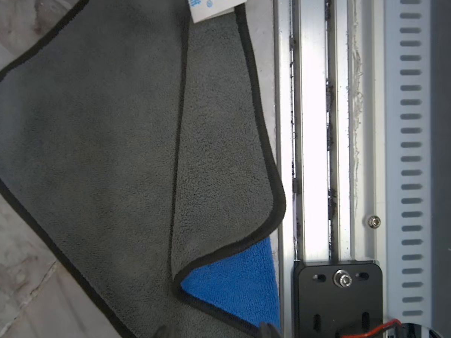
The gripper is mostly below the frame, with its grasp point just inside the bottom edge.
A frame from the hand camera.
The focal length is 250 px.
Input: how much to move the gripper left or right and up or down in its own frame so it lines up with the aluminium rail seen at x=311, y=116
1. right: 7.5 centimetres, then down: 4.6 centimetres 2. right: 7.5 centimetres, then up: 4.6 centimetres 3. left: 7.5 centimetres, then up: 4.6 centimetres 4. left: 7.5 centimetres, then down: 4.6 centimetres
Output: 2
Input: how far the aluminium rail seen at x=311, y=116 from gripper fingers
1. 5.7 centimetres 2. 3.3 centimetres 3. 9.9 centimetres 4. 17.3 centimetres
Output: 4
